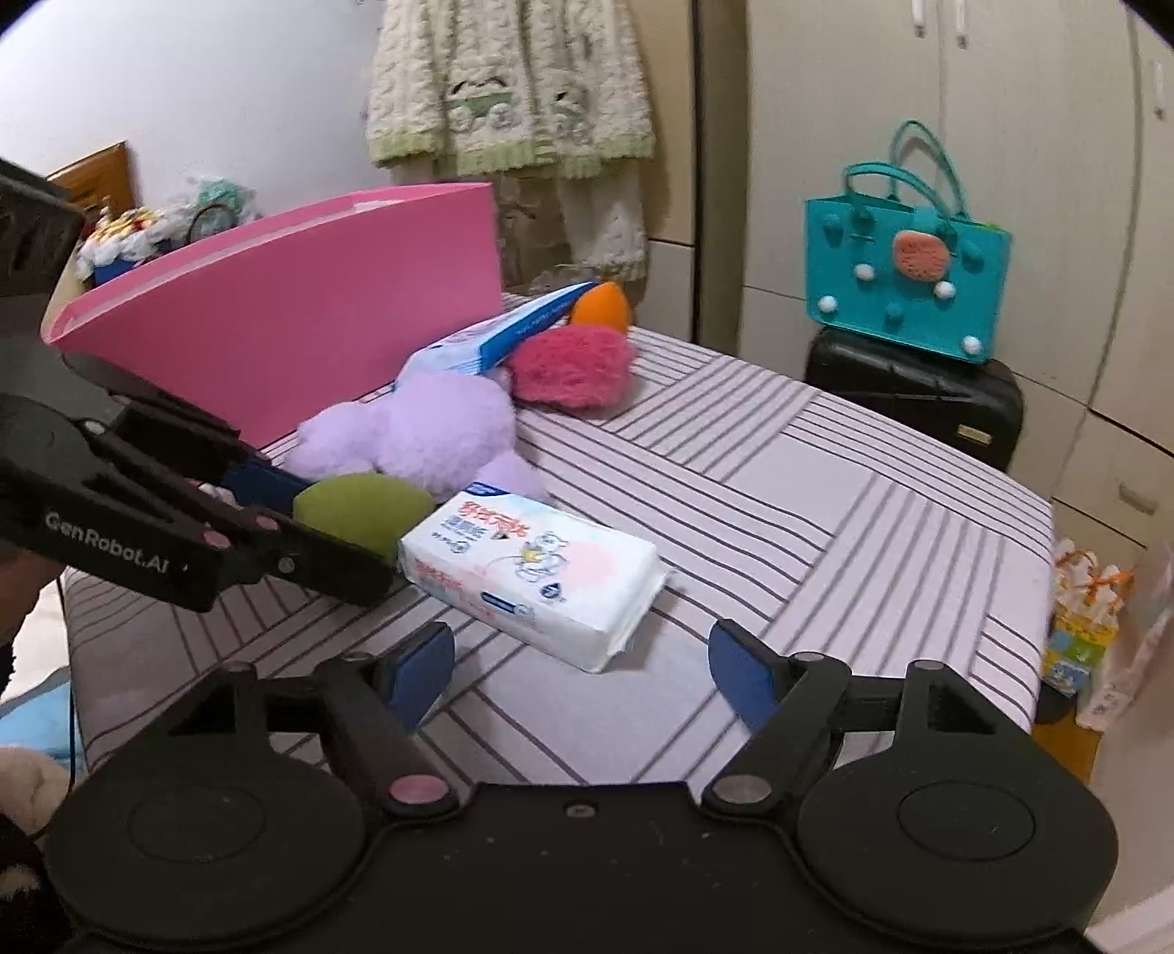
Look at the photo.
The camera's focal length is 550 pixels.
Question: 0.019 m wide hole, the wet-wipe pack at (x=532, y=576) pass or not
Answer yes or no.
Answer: No.

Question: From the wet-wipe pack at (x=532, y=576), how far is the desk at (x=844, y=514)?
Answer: Around 0.135 m.

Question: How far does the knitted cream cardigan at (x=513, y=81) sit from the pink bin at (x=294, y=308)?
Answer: Around 0.834 m.

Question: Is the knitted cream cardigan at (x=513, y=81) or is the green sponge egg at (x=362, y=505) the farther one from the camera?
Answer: The knitted cream cardigan is further.

